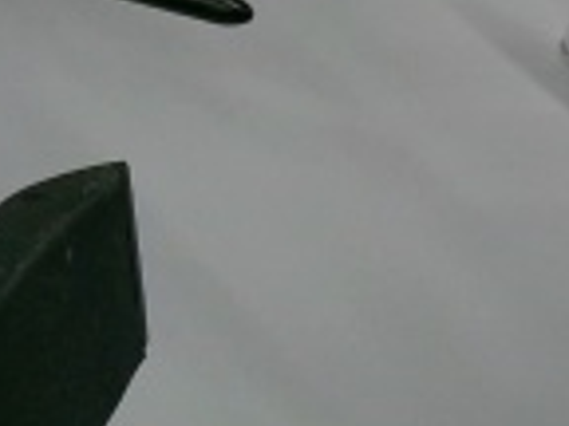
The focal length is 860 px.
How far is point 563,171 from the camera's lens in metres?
0.266

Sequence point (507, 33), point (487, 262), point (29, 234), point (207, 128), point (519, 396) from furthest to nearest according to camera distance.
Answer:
1. point (507, 33)
2. point (207, 128)
3. point (487, 262)
4. point (519, 396)
5. point (29, 234)

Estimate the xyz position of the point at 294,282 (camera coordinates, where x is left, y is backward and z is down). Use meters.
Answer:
(-0.004, -0.240, 0.019)

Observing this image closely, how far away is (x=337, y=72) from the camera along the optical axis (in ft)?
0.927

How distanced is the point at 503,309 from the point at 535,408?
0.095ft

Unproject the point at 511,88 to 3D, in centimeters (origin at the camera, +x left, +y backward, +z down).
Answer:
(-7.8, -28.3, -4.2)

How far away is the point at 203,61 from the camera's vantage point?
0.924 ft

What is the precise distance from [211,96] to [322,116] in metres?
0.035

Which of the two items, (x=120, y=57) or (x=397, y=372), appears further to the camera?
(x=120, y=57)

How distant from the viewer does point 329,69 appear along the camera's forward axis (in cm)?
28.3

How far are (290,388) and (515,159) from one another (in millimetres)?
104

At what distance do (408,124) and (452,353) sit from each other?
3.09 inches

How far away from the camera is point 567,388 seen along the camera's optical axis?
22.6 centimetres

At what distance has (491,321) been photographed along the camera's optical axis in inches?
9.29

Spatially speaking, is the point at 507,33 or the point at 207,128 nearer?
the point at 207,128

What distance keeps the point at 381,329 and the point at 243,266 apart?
4.2 centimetres

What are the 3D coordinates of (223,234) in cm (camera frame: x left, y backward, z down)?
(1.6, -24.7, 0.6)

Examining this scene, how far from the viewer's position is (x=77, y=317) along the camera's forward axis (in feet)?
0.278

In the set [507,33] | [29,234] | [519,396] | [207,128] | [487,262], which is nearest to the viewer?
[29,234]

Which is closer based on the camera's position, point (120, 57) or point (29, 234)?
point (29, 234)

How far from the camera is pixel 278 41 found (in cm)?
28.8

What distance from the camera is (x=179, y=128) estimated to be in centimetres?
26.6

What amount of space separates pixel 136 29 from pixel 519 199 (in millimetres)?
135
